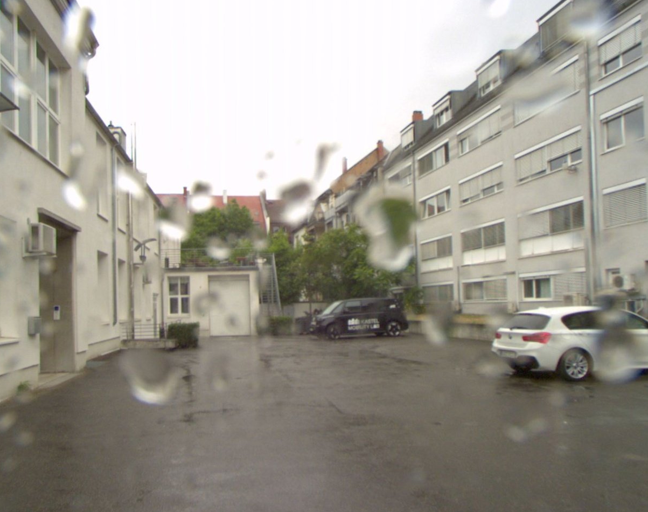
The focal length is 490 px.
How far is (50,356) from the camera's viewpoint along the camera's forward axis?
10761 millimetres

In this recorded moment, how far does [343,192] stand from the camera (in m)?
54.3

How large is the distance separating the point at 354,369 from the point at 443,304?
22.0 metres

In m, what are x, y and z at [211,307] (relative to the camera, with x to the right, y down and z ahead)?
(-6.89, 3.09, 28.65)

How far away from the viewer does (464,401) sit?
28.6 feet

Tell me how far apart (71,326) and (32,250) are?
11.3ft

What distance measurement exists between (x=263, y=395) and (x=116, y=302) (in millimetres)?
9783

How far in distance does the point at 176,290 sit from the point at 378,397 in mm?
26972

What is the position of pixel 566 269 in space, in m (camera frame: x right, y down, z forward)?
(10.67, 0.70, 23.73)

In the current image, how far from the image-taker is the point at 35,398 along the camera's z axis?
8.36m

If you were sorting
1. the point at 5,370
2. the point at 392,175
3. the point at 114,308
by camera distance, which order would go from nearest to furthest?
1. the point at 5,370
2. the point at 114,308
3. the point at 392,175

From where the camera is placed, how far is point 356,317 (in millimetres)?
23290

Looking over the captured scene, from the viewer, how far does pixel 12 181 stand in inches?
318

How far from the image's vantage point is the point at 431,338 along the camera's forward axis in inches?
895

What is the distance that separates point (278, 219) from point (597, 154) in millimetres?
54287

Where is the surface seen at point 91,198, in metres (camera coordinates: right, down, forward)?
(-7.25, -1.80, 14.49)

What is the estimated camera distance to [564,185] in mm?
24011

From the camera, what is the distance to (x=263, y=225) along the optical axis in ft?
241

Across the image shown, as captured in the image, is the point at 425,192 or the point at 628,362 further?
the point at 425,192

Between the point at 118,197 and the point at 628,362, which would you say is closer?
the point at 628,362

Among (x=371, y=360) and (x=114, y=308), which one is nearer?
(x=371, y=360)

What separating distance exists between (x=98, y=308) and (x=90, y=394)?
7.91 meters

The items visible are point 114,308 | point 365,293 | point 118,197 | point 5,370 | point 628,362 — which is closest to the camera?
point 5,370
